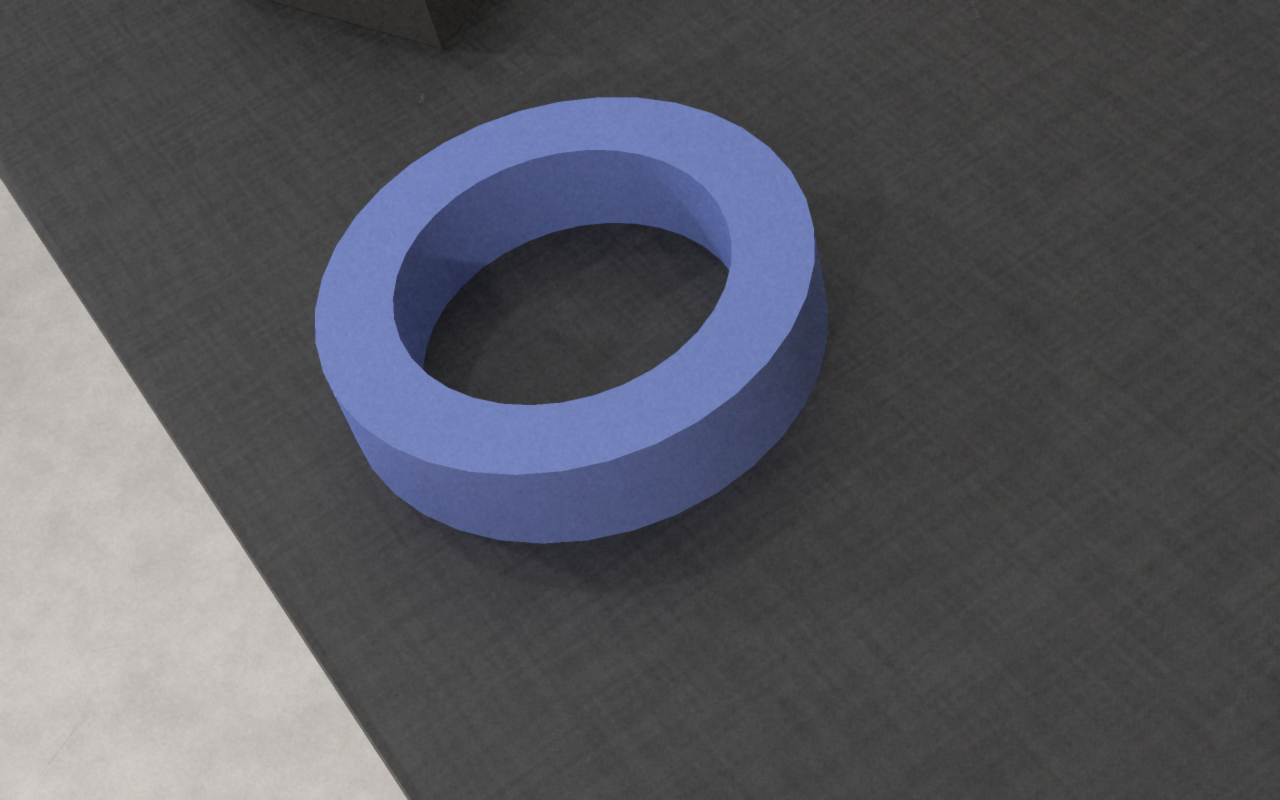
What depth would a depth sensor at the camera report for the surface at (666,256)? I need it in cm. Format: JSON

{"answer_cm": 44.5}

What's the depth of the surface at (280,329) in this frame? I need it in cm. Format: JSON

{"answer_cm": 45.5}

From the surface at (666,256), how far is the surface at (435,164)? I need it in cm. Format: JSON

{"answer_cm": 5.8}

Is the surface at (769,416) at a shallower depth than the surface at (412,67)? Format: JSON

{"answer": true}

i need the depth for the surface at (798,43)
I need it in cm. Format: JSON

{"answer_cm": 48.5}

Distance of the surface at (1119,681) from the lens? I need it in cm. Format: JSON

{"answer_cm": 35.2}

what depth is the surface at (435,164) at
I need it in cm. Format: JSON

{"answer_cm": 44.5}

